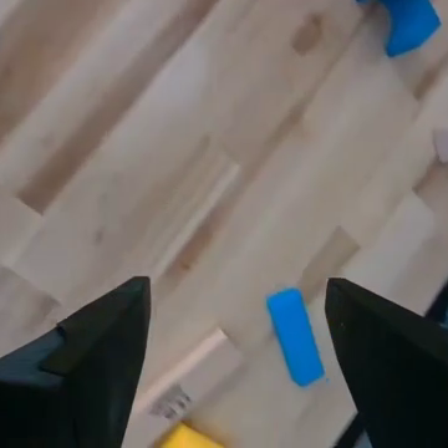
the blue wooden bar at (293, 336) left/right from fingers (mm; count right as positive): +55
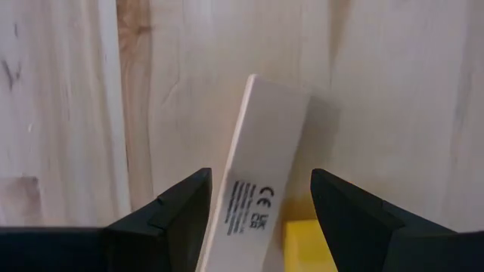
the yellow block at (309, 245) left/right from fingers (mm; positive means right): +20
